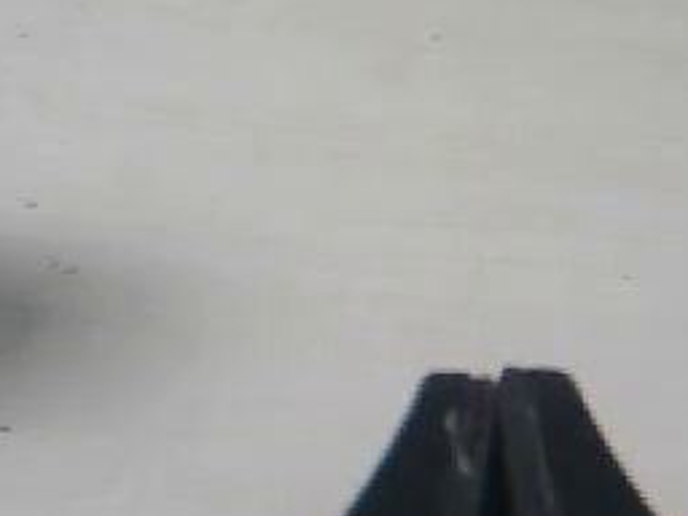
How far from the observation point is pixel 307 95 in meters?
0.463

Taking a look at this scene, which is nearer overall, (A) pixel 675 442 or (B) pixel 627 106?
(A) pixel 675 442

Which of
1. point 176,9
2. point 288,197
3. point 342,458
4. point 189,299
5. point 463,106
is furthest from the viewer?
point 176,9

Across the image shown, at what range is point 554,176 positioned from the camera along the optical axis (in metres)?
0.431

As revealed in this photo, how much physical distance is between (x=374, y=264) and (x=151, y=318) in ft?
0.214

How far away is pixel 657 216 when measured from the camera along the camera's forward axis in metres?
0.417

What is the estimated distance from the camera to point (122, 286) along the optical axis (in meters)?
0.389

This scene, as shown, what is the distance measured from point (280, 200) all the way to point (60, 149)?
0.074 m

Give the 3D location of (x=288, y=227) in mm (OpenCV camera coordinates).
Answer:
(-17, -10, 410)

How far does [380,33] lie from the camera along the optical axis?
495 mm

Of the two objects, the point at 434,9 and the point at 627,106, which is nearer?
the point at 627,106

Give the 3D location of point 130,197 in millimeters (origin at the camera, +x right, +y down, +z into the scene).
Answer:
(-65, -19, 419)

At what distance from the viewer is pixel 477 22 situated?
0.505m

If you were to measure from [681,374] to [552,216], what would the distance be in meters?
0.074

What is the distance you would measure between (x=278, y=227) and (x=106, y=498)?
10.7cm

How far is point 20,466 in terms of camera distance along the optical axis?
13.41 inches

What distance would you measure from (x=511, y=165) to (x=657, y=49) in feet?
0.327

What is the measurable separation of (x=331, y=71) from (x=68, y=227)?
0.117 metres

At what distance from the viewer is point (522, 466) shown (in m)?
0.098

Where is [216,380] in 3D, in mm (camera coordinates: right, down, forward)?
(-33, 32, 362)

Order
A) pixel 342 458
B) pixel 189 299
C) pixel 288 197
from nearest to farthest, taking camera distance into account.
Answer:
pixel 342 458 < pixel 189 299 < pixel 288 197

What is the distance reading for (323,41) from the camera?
1.610 ft

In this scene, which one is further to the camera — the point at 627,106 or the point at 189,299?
the point at 627,106
